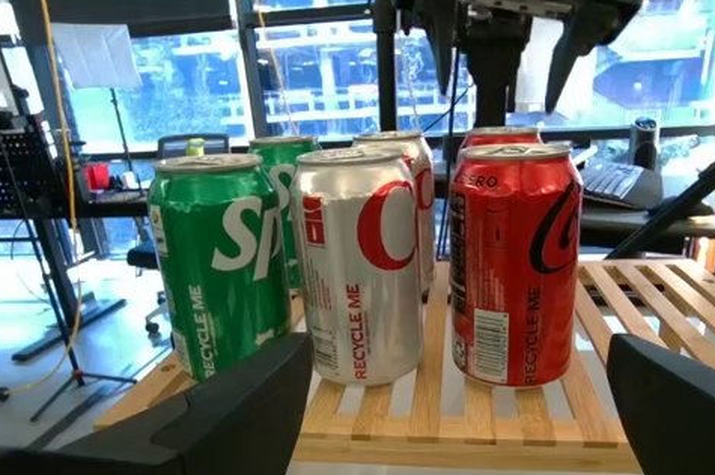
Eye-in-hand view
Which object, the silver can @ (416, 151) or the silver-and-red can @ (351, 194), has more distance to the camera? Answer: Looks like the silver can.
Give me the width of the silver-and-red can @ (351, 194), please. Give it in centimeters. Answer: 6 cm
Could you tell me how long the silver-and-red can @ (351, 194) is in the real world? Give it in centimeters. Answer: 12 cm end to end.
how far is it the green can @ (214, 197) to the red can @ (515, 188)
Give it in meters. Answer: Estimated: 0.14 m.
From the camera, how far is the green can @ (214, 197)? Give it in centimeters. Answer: It's roughly 23 cm from the lens.
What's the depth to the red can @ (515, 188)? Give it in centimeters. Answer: It's 22 cm away.
